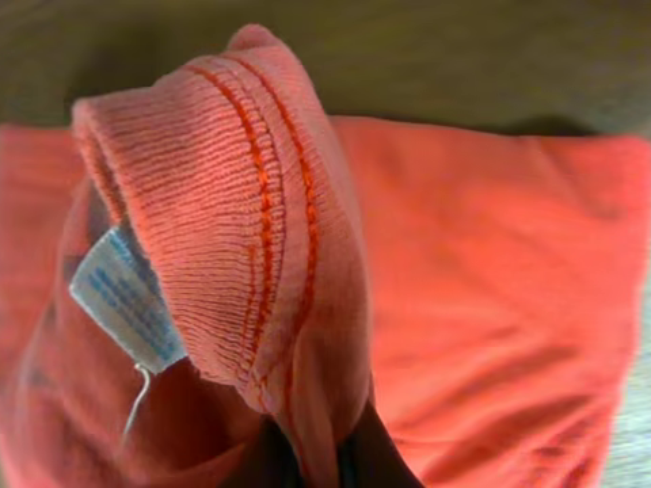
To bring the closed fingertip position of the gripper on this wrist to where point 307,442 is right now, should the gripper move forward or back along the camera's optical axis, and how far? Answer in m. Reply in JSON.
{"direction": "back", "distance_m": 0.019}

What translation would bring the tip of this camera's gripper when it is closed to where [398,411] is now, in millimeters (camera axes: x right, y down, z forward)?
(35, 45, 112)

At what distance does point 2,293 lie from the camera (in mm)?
222

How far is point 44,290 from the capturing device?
0.212 metres

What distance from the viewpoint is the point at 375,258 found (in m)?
0.199

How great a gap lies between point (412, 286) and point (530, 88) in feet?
0.328

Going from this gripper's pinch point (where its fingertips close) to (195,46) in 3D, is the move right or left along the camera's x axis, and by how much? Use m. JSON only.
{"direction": "left", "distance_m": 0.058}

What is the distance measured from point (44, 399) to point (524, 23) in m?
0.271

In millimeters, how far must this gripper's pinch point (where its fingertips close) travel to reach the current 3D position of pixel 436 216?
121

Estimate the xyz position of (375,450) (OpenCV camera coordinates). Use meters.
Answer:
(0.007, 0.030, 0.063)

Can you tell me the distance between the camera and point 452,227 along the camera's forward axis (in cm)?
19.5

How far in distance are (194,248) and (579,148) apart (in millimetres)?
176

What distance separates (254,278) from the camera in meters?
0.087

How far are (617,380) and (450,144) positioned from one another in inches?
5.29

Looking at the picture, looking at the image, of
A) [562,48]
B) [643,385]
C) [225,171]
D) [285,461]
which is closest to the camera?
[285,461]

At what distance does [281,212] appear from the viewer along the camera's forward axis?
0.087 m

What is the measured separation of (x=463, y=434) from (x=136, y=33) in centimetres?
24.0

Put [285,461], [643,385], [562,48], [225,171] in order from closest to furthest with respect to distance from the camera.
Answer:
[285,461] < [225,171] < [562,48] < [643,385]

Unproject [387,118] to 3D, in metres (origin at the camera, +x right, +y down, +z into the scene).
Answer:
(0.028, -0.056, 0.196)

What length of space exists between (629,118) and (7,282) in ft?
0.991

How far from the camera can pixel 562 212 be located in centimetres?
18.9

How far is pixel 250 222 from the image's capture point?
0.086 m

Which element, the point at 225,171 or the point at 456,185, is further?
the point at 456,185

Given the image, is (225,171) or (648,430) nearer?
(225,171)

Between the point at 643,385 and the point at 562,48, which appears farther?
the point at 643,385

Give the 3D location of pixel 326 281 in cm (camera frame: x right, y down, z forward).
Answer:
(0.0, 0.7, 8.9)

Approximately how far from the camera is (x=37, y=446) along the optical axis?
0.205 metres
